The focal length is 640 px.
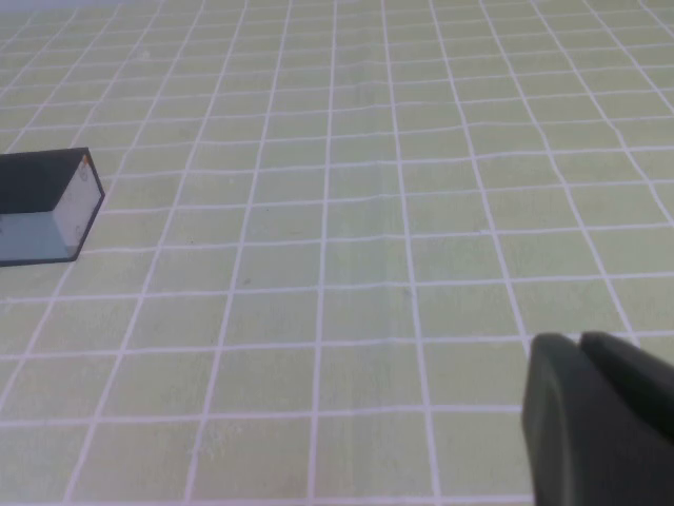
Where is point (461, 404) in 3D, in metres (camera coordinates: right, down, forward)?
(0.056, 0.060, 0.281)

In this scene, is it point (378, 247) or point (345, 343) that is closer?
point (345, 343)

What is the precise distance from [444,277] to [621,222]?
113 millimetres

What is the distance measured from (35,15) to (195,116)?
37.2 cm

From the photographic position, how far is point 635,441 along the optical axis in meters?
0.079

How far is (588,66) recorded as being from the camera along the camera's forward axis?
52.8cm

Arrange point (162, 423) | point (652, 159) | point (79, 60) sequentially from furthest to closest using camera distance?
point (79, 60) > point (652, 159) > point (162, 423)

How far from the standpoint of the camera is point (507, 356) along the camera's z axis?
0.984ft

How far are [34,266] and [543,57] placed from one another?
1.417 ft

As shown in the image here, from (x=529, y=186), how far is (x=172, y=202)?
0.231 meters

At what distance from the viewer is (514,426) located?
27.1 centimetres

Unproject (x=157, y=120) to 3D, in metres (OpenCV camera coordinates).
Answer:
(-0.143, -0.117, 0.515)

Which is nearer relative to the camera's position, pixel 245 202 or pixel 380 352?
pixel 380 352

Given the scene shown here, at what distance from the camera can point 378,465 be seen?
0.261 meters

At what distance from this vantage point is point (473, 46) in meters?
0.577

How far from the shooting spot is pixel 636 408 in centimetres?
8.8

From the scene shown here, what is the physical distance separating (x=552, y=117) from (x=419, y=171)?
119mm

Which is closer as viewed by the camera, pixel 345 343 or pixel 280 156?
pixel 345 343

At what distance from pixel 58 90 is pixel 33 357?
0.341 metres

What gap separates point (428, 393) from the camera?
0.287 m

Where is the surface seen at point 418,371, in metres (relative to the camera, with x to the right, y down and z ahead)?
(0.039, 0.049, 0.297)

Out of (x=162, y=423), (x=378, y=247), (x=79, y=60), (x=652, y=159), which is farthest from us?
(x=79, y=60)

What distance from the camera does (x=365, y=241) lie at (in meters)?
0.374
